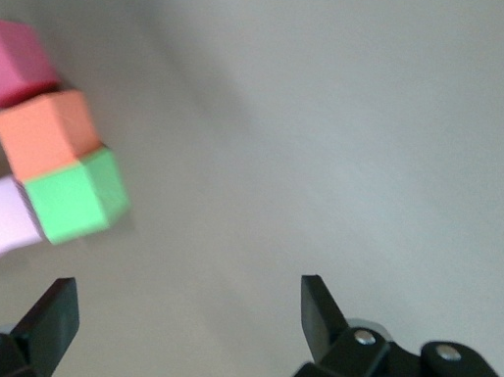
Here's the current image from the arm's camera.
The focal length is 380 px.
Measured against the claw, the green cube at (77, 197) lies left.
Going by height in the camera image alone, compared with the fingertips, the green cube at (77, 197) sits higher.
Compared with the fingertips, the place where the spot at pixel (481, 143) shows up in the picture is higher.
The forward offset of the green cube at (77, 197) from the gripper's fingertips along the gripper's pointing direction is 6.7 inches.
